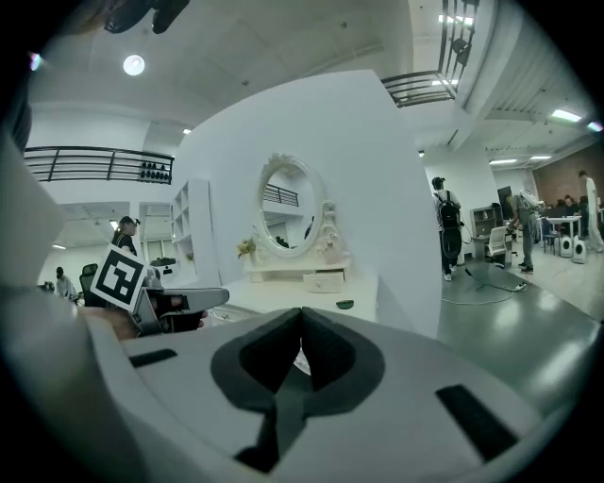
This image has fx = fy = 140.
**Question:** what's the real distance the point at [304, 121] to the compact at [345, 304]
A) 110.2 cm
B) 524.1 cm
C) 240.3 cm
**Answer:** A

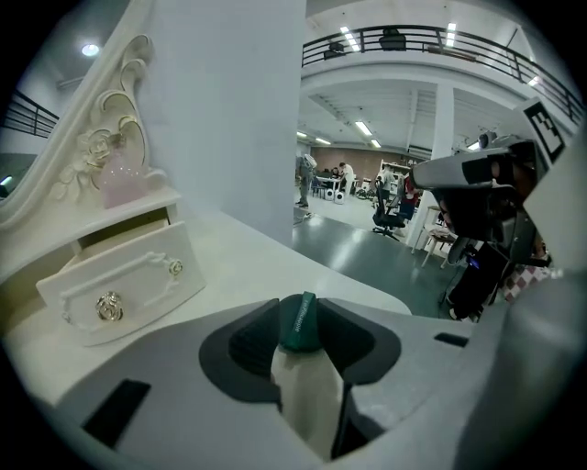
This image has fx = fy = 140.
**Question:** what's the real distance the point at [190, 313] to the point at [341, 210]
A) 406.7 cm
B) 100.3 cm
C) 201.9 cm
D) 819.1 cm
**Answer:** A

